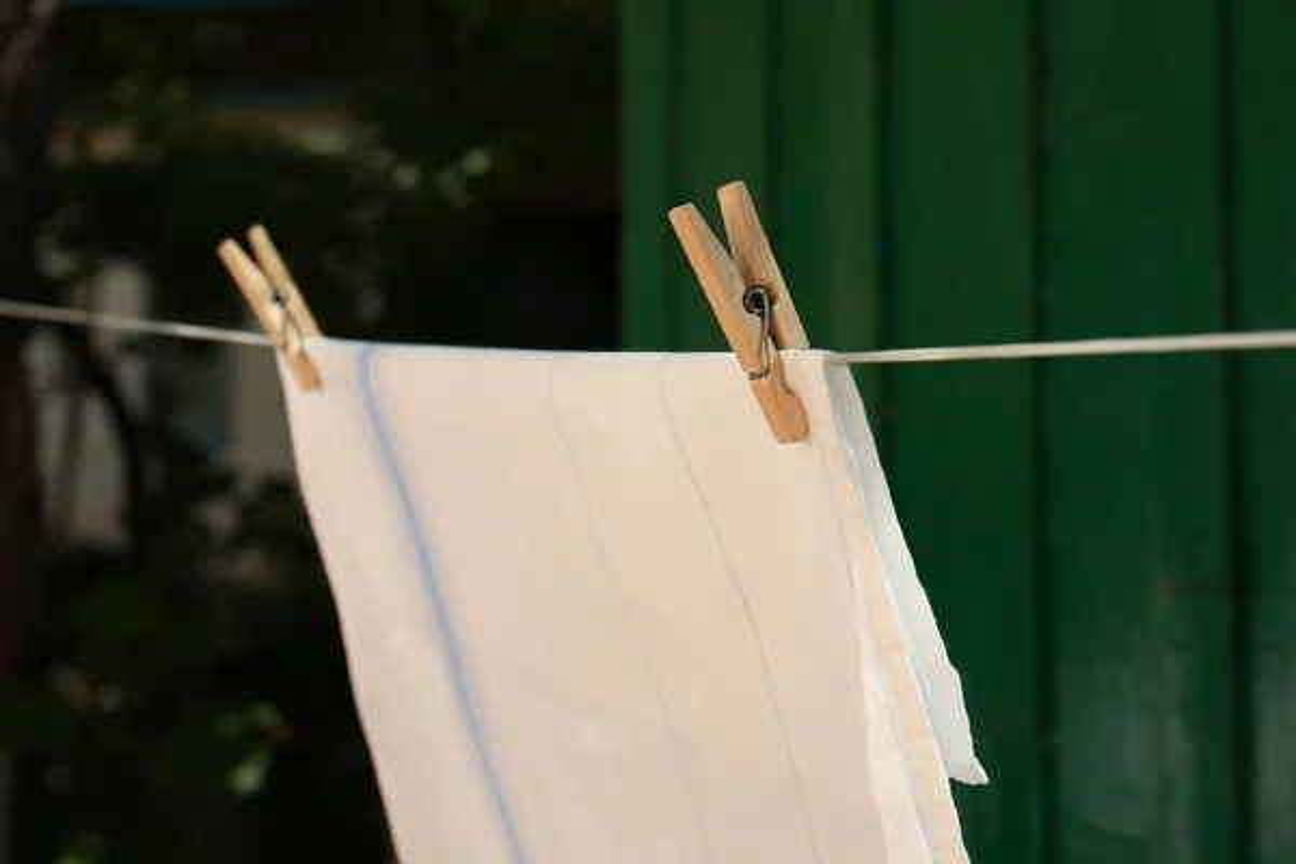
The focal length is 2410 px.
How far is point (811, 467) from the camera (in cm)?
65.4
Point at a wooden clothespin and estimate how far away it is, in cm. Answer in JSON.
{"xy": [748, 303], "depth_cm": 65.3}
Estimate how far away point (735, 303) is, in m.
0.65
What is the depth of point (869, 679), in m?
0.65
